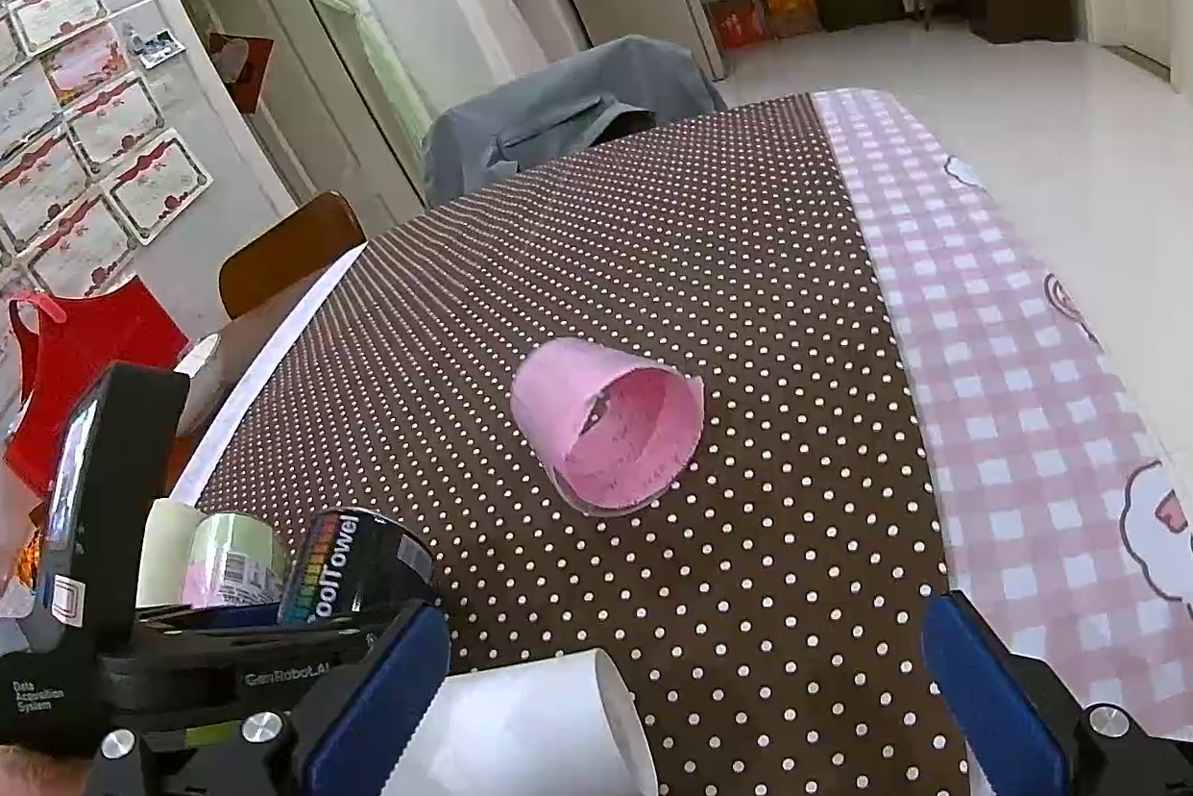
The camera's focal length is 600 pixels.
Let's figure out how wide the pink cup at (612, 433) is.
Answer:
8.4 centimeters
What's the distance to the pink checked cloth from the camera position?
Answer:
23.1 centimeters
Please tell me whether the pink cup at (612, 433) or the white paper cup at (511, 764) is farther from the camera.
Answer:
the pink cup
